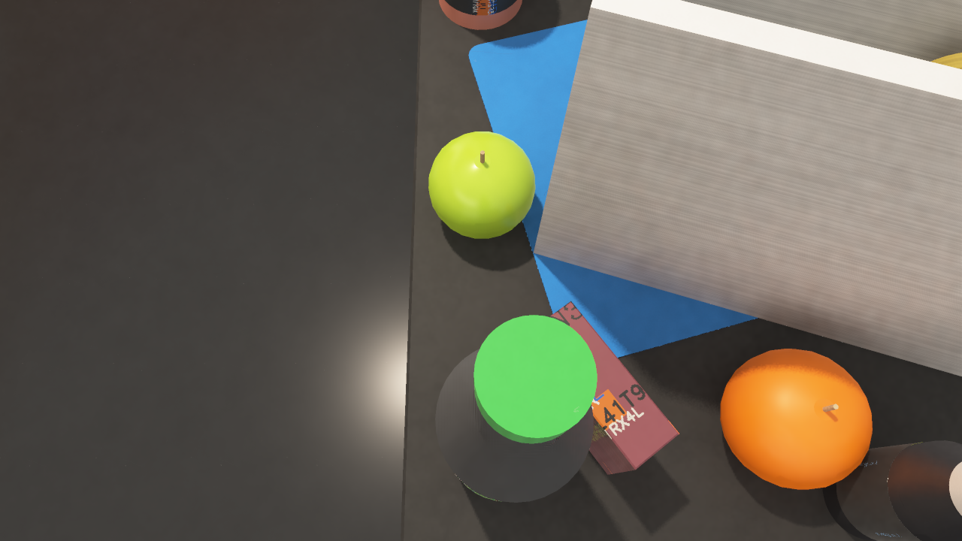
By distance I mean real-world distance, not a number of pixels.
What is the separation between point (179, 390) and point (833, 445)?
1.111m

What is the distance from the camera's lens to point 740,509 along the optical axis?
0.365 m

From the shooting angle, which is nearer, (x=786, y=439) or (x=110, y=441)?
(x=786, y=439)

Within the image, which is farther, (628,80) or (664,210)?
(664,210)

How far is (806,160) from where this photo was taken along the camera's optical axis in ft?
0.803

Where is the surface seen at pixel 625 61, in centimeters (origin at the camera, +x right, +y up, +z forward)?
(5.0, 7.2, 22.5)

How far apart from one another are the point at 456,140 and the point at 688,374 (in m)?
0.197

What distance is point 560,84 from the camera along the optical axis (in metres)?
0.456

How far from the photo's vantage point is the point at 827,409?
312mm

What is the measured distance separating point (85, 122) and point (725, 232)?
1417 mm

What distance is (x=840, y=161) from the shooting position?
24.0 cm

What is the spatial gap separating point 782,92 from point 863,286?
0.509 ft

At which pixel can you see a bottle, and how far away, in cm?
(522, 405), 15.5 cm

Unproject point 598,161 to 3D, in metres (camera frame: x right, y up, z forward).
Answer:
(0.053, 0.049, 0.289)

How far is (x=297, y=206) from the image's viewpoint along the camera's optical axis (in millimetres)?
1279

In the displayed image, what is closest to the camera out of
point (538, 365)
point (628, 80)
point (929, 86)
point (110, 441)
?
point (538, 365)

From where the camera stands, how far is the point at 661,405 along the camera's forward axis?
0.384 meters

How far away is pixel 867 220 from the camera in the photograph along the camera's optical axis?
0.882 feet
